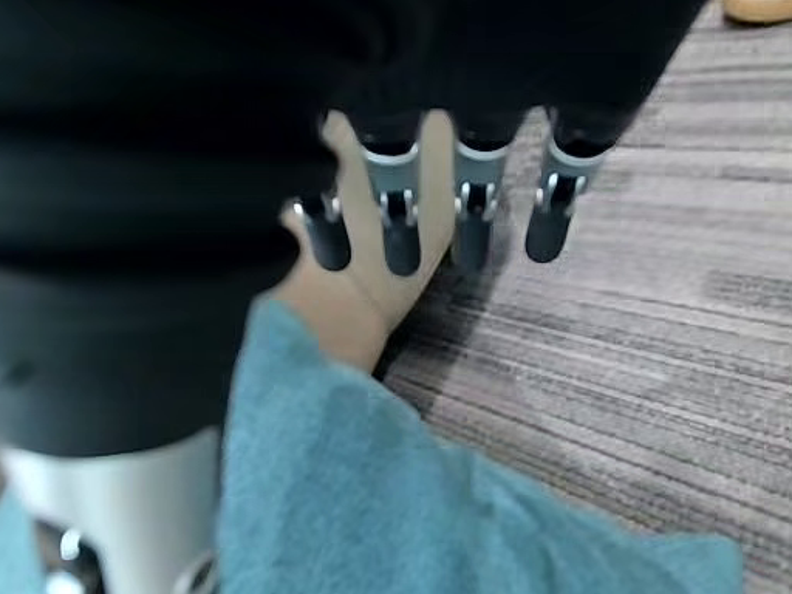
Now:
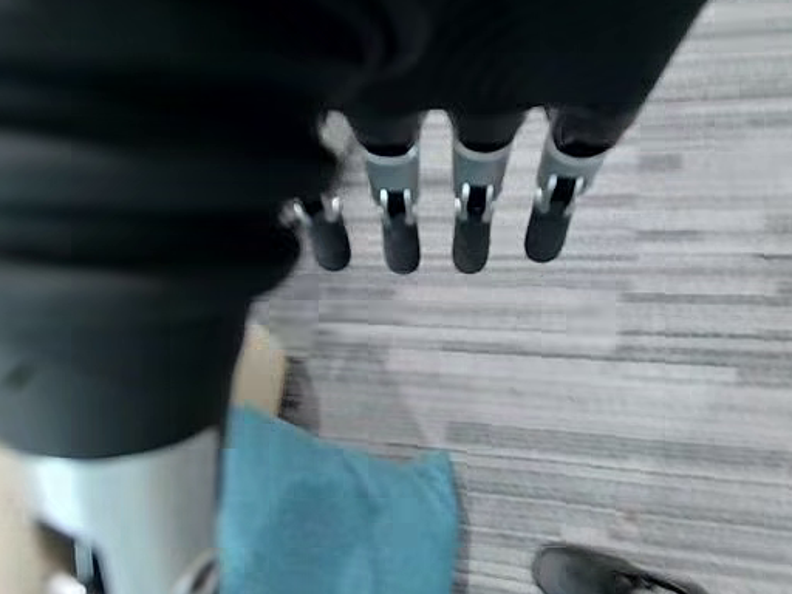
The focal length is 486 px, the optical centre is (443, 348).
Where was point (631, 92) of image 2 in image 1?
on the gripper
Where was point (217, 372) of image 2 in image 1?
on the gripper
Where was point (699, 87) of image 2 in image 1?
out of view
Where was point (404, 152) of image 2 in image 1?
on the gripper
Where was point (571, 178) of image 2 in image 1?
on the gripper
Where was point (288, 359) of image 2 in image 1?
hidden
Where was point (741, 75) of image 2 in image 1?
out of view
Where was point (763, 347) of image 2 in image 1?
out of view
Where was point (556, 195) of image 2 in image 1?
on the gripper
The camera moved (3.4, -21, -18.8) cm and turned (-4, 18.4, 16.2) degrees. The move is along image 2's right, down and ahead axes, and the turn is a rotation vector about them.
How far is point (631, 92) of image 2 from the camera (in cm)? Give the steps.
In image 1: it moves with the camera, so can't triangulate
Depth by eye ≈ 8.3 cm
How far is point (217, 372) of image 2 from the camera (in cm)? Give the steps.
In image 1: it moves with the camera, so can't triangulate
Depth by eye ≈ 6.2 cm
